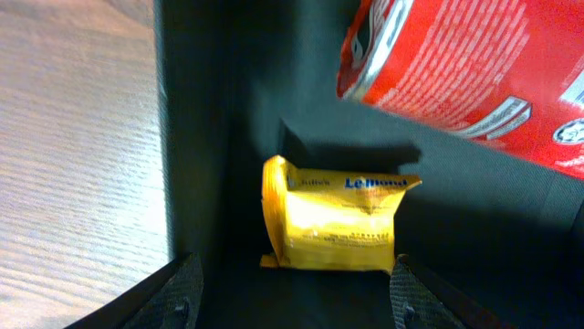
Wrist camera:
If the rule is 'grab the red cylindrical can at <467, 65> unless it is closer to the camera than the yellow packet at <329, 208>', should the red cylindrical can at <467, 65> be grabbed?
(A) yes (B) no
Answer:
B
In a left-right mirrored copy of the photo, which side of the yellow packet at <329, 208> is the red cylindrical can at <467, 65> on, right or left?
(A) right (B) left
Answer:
B
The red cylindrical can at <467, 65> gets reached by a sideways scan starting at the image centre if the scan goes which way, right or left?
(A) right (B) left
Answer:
A
